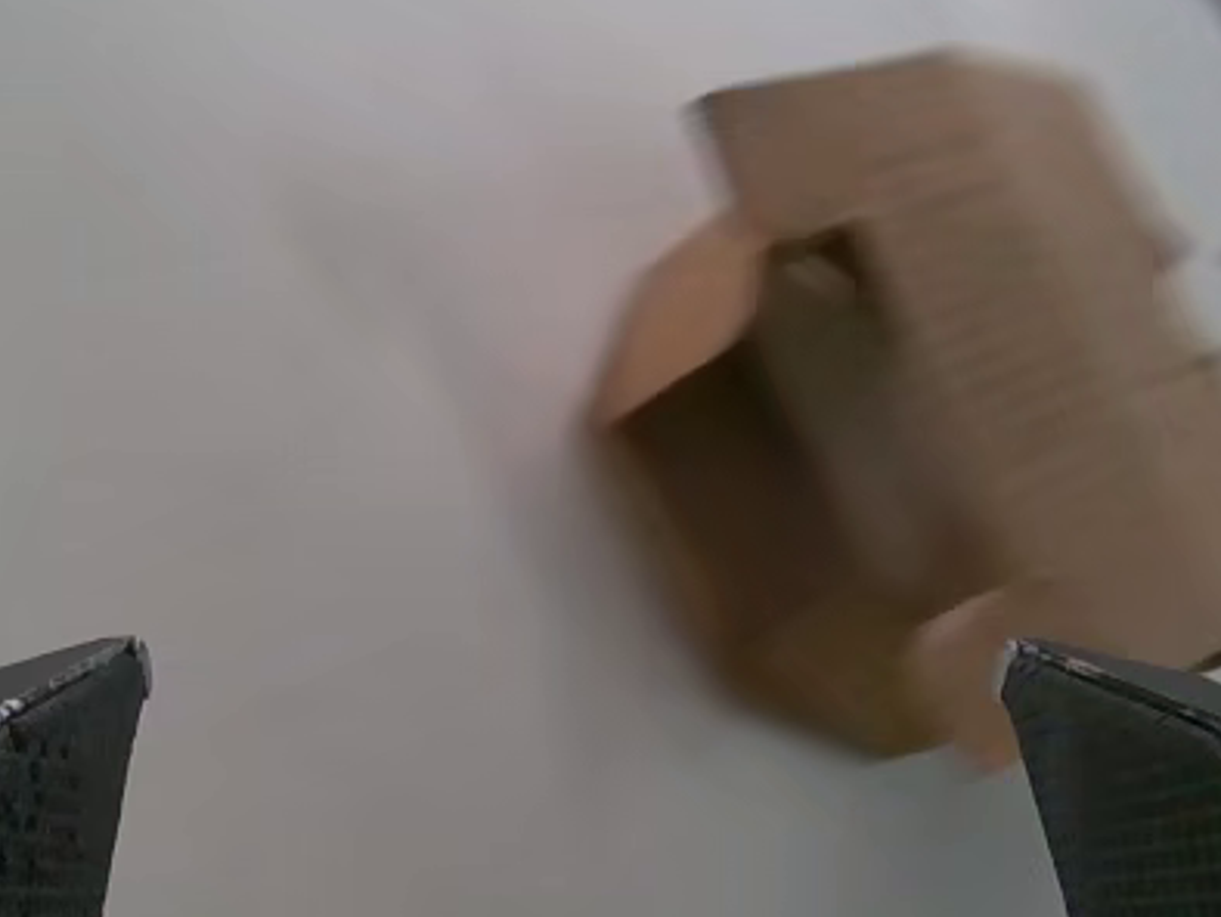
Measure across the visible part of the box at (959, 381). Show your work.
Physical span ≈ 10.0 cm
Opposite edges: (638, 525), (1162, 292)
Span in the image = √((1162 − 638)² + (525 − 292)²) = 573 px
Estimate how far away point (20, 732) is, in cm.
7.4
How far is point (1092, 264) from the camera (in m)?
0.201
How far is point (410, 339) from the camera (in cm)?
19.5
